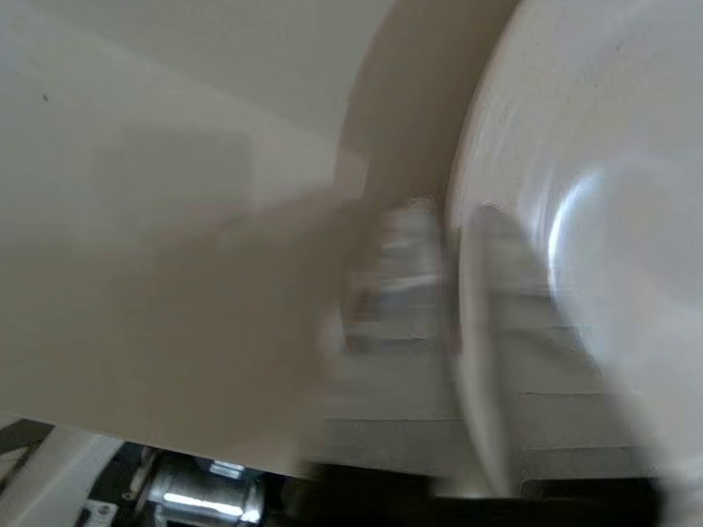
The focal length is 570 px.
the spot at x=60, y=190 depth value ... 4.6 in.
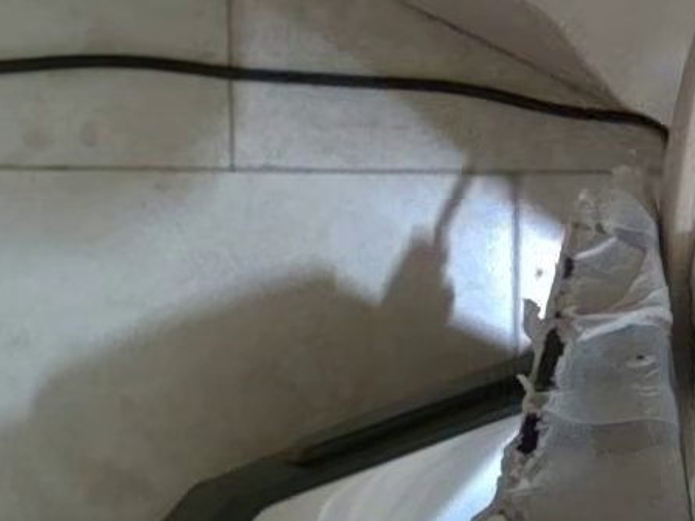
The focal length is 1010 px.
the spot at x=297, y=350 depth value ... 26.7 in.
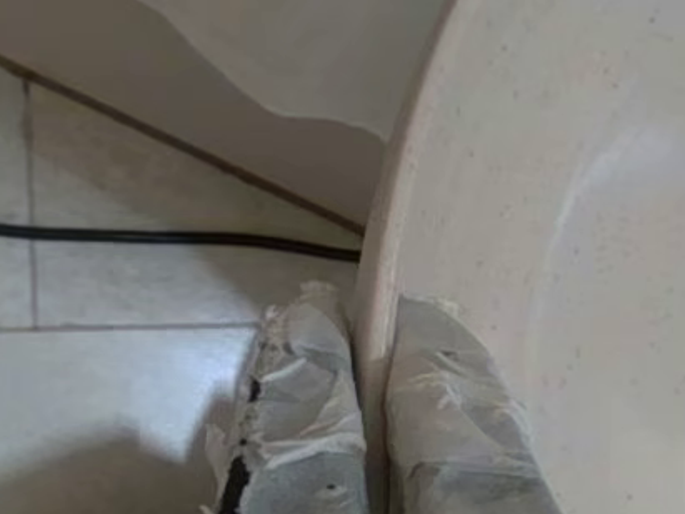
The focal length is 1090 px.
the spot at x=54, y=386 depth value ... 26.0 in.
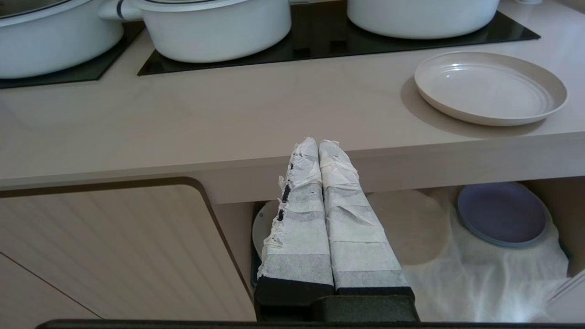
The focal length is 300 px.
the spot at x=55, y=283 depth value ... 24.8 in.
